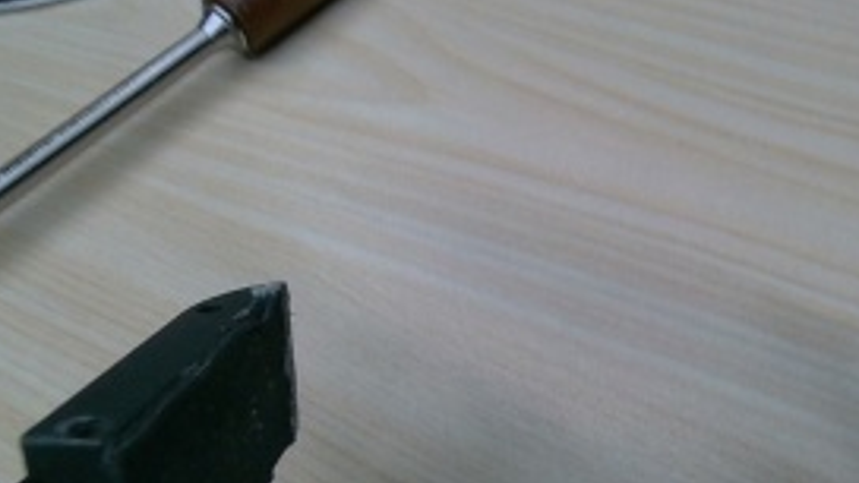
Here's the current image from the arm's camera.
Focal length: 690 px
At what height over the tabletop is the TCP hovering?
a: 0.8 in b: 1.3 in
a
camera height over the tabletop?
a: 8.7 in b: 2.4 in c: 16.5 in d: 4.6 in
d
